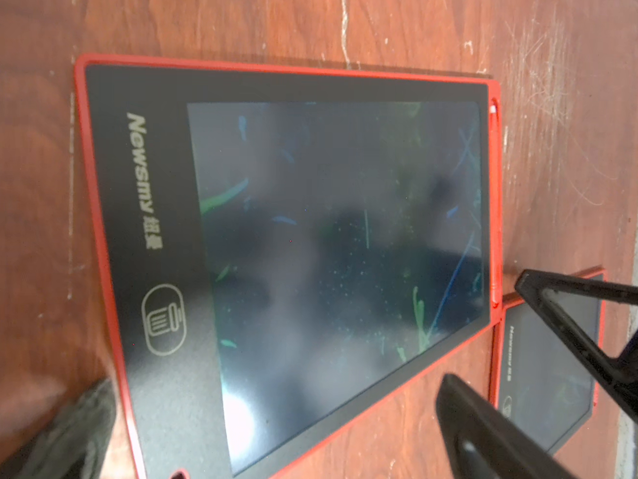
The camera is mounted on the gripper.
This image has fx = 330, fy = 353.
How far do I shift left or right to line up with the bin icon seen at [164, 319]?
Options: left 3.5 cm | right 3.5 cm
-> left 3.5 cm
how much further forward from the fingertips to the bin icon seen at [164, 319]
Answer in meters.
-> 0.011 m
